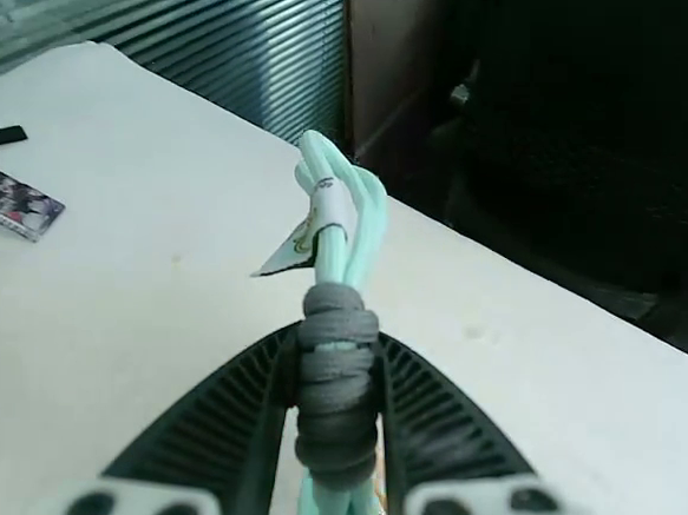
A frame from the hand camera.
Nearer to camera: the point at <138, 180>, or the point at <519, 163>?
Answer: The point at <138, 180>
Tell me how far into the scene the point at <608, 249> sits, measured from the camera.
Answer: 82.2 centimetres
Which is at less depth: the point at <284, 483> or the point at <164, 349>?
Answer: The point at <284, 483>
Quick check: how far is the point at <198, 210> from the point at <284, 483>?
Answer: 28.3 centimetres
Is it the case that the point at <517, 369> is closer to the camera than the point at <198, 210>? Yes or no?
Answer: Yes
